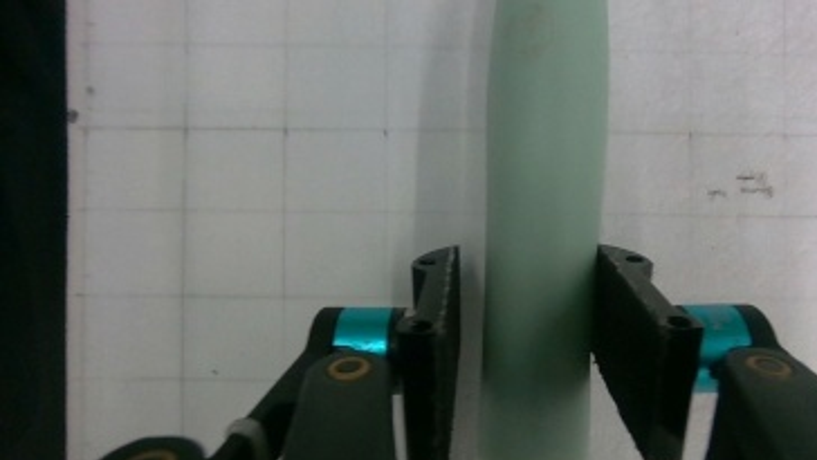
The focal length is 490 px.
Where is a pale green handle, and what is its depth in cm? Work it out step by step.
Location: (551, 32)
Opposite edges: (488, 235), (595, 240)
Apparent span = sqrt((595 - 488)^2 + (240 - 235)^2) = 107 px
True span: about 1.9 cm
Depth = focal length * true span / apparent span = 490 * 1.9 / 107 = 8.7 cm
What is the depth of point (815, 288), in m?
0.12
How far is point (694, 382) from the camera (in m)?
0.07
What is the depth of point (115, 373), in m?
0.11
